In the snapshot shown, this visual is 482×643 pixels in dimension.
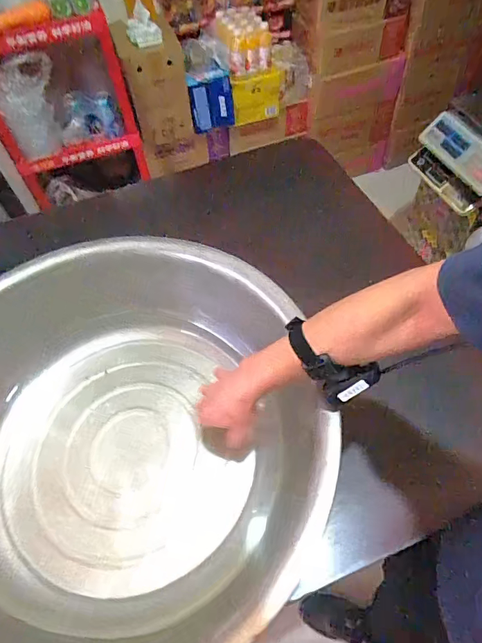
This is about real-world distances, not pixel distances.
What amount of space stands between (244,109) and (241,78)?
0.498 feet

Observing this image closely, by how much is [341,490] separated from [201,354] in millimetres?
324

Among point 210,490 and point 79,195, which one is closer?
point 210,490

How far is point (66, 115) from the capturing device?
1418mm

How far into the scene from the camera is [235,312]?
69.4 cm

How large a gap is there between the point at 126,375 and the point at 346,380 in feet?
1.430

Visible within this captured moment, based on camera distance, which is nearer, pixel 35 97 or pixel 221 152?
pixel 35 97

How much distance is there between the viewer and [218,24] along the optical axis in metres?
1.477

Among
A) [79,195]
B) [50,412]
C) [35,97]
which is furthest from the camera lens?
[79,195]

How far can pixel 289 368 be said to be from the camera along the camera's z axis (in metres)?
0.492

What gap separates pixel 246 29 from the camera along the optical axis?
1501 mm

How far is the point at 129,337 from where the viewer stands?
2.565ft

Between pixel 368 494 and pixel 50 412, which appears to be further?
pixel 50 412

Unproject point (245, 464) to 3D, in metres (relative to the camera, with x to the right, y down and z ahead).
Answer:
(0.007, 0.229, 0.669)

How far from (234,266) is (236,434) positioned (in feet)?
0.855

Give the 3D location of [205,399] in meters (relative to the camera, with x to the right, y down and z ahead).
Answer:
(-0.054, 0.118, 0.631)

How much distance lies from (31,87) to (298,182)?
88.8cm

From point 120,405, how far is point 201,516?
23.5cm

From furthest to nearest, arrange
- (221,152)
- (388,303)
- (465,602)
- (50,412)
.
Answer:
(221,152) → (50,412) → (465,602) → (388,303)

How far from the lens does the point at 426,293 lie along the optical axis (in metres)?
0.396

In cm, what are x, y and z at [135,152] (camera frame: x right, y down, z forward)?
(-40.6, -65.2, 160.6)

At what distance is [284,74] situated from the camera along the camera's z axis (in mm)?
1653

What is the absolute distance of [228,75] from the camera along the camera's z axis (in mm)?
1526
